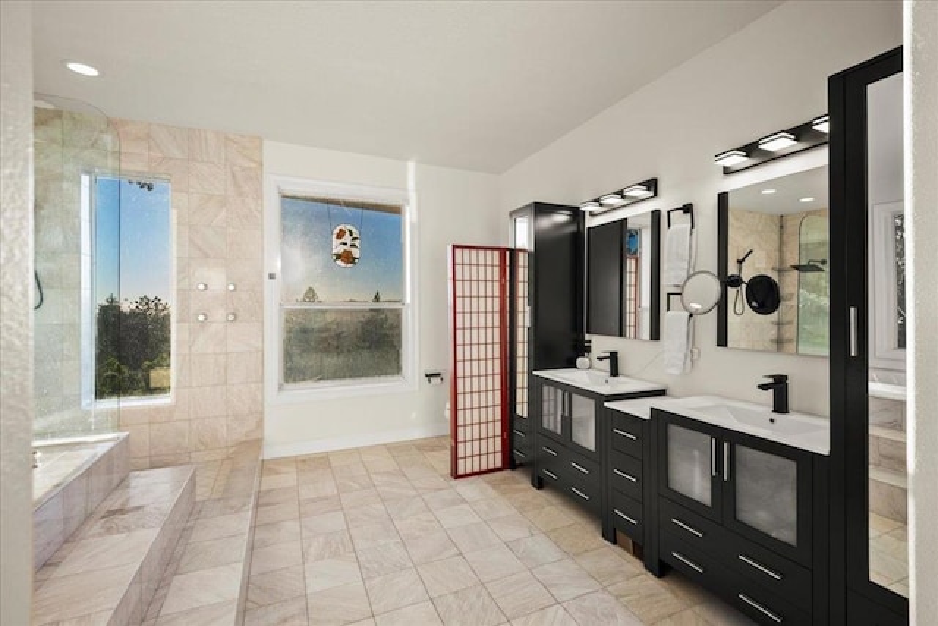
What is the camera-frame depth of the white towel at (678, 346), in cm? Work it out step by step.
Edge pixels: (678, 310), (676, 375)
Physical size across the line of sight ≈ 40.0 cm
Size in the image = sqrt((678 - 676)^2 + (375 - 310)^2) = 65 px
Focal length ≈ 430 px
Distance from the camera = focal length * physical size / size in the image = 430 * 40.0 / 65 = 264.6 cm
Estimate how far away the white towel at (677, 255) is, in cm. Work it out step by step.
Edge pixels: (679, 223), (676, 286)
Physical size across the line of sight ≈ 39.5 cm
Size in the image = sqrt((679 - 676)^2 + (286 - 223)^2) = 63 px
Distance from the camera = focal length * physical size / size in the image = 430 * 39.5 / 63 = 269.6 cm
